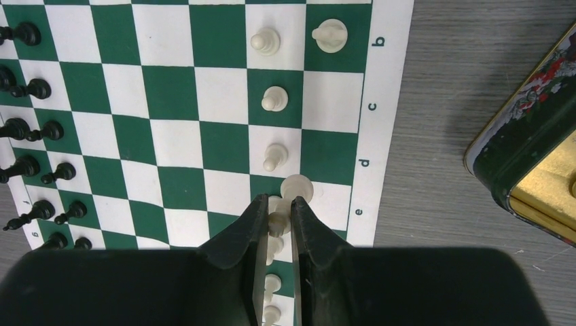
Question: At what distance from the camera does the point at <119, 140> appear (centimeters)? Roughly is fine.
Answer: 23

Question: At what distance from the camera does the point at <437, 30> appear (centimeters)? Roughly is fine.
Answer: 16

Question: At what distance from the camera does the point at <485, 17> appear (centimeters)? Roughly is fine.
Answer: 15

Question: At what distance from the camera does the point at <85, 202> appear (centimeters)? Roughly is fine.
Answer: 26

Question: At what distance from the camera does the point at <511, 168> appear (centimeters)? Roughly is fine.
Answer: 13

Question: At what distance from the camera does the point at <114, 39> appear (centimeters)? Roughly is fine.
Answer: 20

